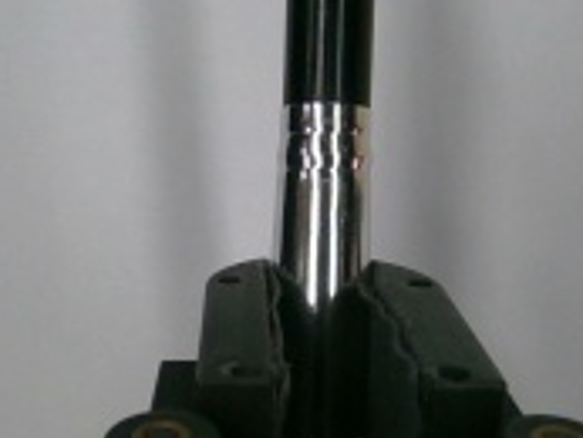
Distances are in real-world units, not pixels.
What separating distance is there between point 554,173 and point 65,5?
0.117m

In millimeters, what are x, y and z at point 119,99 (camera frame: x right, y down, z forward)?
(-39, -27, 166)

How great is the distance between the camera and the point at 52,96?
0.540 feet

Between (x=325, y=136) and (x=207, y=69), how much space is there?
0.077 m

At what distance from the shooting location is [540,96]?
172 mm

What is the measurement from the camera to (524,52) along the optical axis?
0.569 ft

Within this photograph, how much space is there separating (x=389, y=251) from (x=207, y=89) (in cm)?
5.5

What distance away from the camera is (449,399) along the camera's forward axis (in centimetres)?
7.0

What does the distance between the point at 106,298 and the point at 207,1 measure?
0.235ft

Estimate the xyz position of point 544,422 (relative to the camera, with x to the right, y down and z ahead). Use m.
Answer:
(0.024, 0.020, 0.071)

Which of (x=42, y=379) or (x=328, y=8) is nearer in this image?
(x=328, y=8)

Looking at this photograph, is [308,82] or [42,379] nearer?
[308,82]

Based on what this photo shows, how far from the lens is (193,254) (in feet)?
0.525

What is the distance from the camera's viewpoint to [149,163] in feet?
0.535

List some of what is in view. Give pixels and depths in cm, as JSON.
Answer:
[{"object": "brush", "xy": [328, 32], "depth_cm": 9.7}]

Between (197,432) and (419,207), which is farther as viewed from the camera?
(419,207)

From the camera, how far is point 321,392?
3.55 inches

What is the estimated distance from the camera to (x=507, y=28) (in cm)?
17.4
